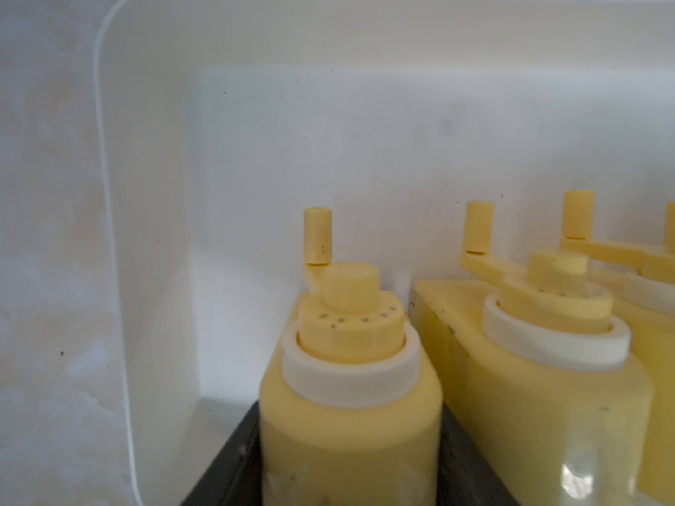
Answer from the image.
Camera-to-pixel (326, 201) range in centimeters? A rough figure will do. Digits only.
15
How far from the camera would you say pixel (608, 303) is in centimeters? A rough figure will do. Digits only.
8
Check whether the distance from the camera to pixel (288, 285) is below 10 cm.
Nope
